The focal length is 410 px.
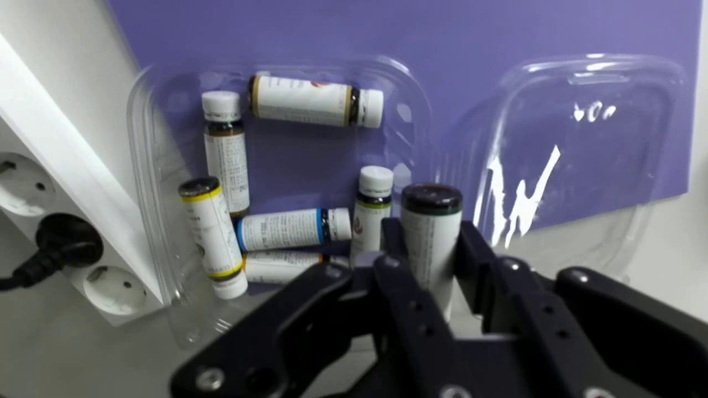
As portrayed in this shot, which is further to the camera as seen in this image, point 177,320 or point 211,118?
point 177,320

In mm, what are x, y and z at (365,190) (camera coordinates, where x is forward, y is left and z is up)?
(263, -6, 7)

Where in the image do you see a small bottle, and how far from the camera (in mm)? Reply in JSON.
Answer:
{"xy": [429, 254], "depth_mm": 159}

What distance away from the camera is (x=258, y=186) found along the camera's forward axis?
0.276 metres

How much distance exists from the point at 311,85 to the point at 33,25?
16.5 cm

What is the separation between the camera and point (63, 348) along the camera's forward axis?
1.121ft

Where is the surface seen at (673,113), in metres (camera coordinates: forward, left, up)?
(0.260, -0.204, 0.056)

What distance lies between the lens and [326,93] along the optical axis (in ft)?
0.755

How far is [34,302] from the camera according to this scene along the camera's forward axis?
0.320m

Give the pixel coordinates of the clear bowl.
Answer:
[304, 165]

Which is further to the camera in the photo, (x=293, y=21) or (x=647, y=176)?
(x=647, y=176)

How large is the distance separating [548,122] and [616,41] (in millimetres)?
57

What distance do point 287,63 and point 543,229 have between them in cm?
21.2

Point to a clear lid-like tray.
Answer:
(581, 127)

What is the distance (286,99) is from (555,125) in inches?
6.74

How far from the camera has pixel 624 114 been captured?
0.260 m

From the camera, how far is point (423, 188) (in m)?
0.167

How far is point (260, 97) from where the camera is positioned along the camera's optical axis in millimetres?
231

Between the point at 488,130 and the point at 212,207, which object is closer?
the point at 212,207

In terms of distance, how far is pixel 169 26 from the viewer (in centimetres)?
23.5
